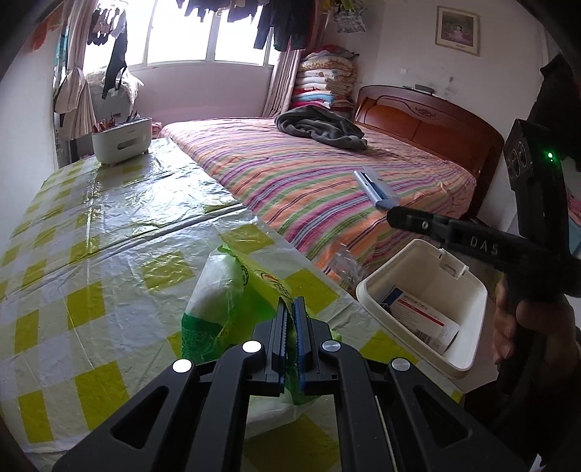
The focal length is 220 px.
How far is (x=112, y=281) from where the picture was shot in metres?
0.194

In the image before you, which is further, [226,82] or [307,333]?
[226,82]

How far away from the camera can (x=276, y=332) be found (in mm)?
89

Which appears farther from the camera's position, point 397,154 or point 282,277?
point 397,154

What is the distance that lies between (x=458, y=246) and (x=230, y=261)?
142 millimetres

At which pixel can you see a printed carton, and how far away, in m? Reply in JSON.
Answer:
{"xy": [421, 320], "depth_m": 0.303}

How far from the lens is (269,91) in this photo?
2348 millimetres

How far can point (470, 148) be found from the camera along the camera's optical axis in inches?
53.55

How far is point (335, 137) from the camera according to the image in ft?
2.742

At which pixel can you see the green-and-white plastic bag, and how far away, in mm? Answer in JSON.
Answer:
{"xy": [222, 291], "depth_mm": 118}

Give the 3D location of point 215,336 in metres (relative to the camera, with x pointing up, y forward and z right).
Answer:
(-0.049, 0.110, -0.040)

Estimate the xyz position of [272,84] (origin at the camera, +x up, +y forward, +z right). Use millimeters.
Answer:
(2068, 2281, -231)

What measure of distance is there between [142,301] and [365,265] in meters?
0.317

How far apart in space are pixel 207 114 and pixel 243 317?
2.766 meters

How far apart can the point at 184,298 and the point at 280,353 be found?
0.160 metres

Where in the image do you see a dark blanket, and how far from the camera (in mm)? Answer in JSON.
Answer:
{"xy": [320, 125], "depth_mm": 879}

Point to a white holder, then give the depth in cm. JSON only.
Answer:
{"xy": [122, 140], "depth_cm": 45.7}

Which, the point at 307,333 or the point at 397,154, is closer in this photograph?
the point at 307,333

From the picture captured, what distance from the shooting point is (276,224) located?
1.214 feet

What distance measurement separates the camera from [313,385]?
6.4cm

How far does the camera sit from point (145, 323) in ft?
0.550

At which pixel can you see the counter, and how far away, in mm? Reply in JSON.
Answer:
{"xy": [109, 225], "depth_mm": 271}
